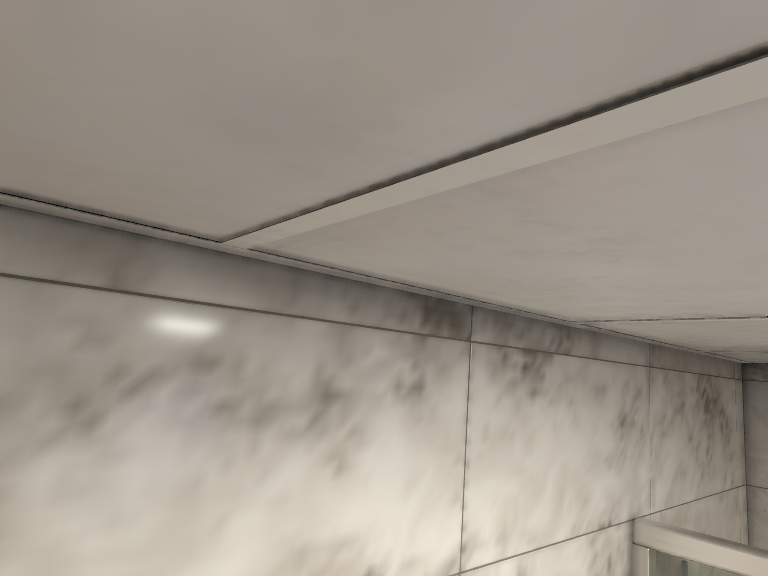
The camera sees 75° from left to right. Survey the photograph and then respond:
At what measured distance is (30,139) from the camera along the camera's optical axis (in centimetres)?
25.5

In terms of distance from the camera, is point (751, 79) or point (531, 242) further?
point (531, 242)

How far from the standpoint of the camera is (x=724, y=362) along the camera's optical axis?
4.623 feet

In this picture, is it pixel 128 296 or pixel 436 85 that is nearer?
pixel 436 85

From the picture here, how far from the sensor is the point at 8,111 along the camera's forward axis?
225 mm

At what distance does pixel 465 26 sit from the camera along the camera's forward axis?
14.8 centimetres

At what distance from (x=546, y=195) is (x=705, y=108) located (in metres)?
0.105

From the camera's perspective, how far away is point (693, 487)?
3.912ft

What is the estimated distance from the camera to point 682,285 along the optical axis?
48.7 cm

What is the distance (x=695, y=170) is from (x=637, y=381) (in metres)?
0.920

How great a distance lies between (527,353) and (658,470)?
543mm

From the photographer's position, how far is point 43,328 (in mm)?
376

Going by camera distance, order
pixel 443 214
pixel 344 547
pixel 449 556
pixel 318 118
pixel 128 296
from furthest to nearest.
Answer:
pixel 449 556 → pixel 344 547 → pixel 128 296 → pixel 443 214 → pixel 318 118

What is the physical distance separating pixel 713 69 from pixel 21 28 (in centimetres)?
22.4

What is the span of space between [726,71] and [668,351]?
115.8 cm

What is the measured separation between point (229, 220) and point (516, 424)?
55.2 centimetres

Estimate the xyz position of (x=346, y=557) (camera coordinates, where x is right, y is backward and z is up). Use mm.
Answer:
(-40, -537, -288)

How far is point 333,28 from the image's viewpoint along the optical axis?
0.503 ft

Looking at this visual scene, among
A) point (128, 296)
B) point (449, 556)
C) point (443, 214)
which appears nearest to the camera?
point (443, 214)

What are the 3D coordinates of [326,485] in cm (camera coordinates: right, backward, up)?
(-6.0, -52.7, -20.7)

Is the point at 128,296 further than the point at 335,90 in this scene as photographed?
Yes

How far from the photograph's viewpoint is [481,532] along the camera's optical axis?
68.3cm

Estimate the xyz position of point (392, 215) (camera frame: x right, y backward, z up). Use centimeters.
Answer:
(0.6, -33.4, 4.8)
